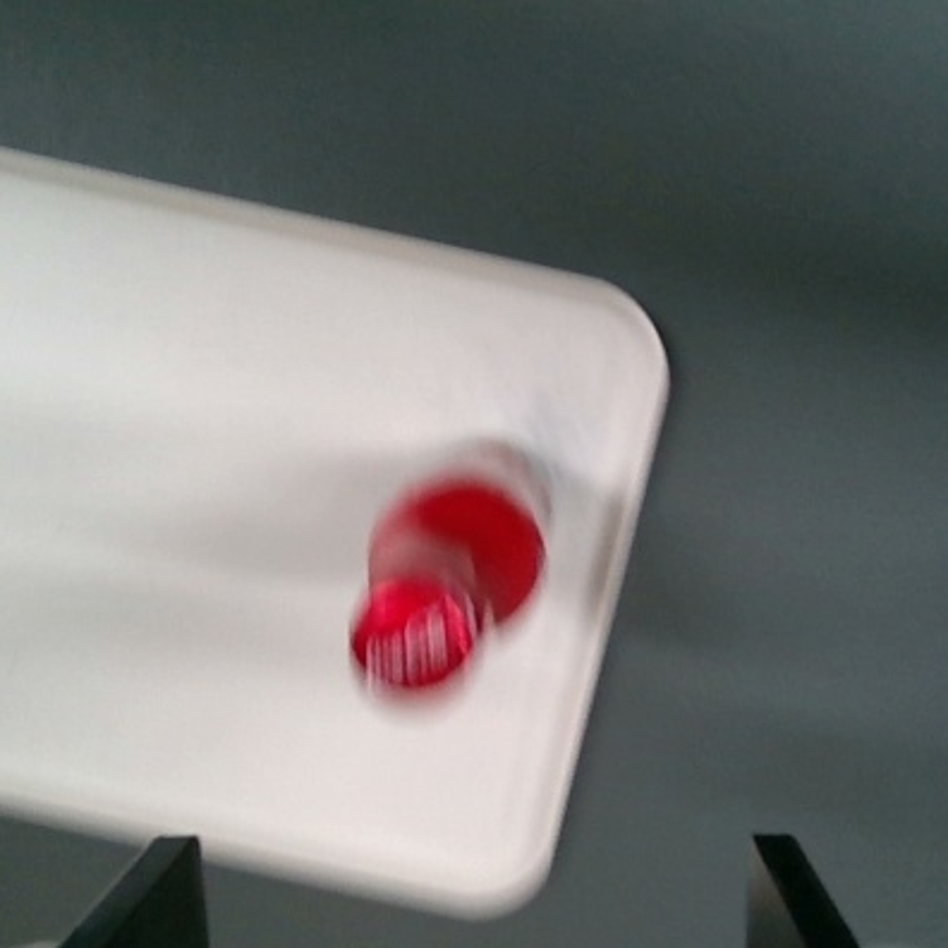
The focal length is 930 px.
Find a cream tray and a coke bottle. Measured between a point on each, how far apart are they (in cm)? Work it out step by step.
Cream tray: pixel (37, 441), depth ≈ 37.6 cm
Coke bottle: pixel (444, 580), depth ≈ 20.2 cm
Offset in the image plane ≈ 18.9 cm
Depth offset = 37.6 - 20.2 = 17.4 cm
Total distance = √(offset in the image plane² + depth offset²) = √(18.9² + 17.4²) = 25.7 cm
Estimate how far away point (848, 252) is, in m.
0.355
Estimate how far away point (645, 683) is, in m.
0.392
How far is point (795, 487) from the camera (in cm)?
37.4
